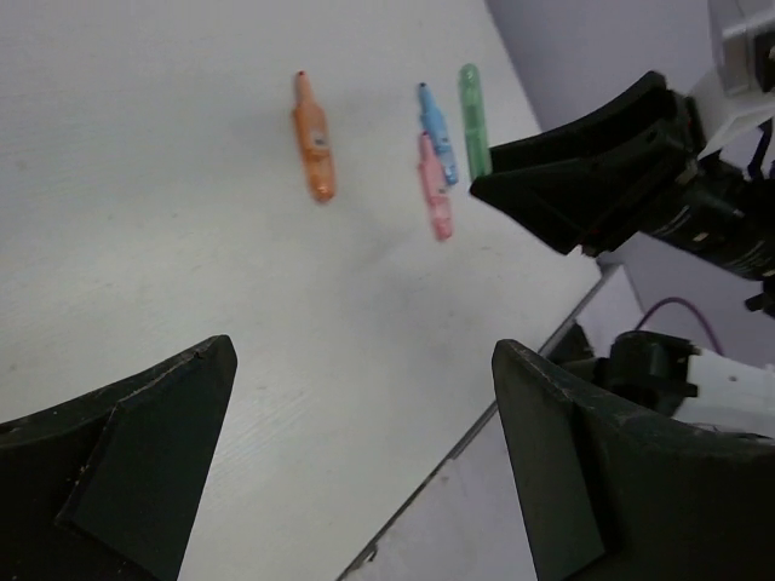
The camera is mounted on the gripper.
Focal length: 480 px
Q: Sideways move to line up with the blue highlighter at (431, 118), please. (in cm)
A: Something like 6.0cm to the right.
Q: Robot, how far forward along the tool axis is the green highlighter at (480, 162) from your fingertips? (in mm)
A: Roughly 186mm.
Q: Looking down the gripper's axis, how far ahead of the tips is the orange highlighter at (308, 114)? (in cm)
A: Looks like 29.3cm.
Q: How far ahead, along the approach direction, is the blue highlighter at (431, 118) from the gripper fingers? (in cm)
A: The blue highlighter at (431, 118) is 38.9cm ahead.
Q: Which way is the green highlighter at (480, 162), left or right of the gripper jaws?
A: Right, that's it.
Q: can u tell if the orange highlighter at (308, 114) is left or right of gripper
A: Looks like left.
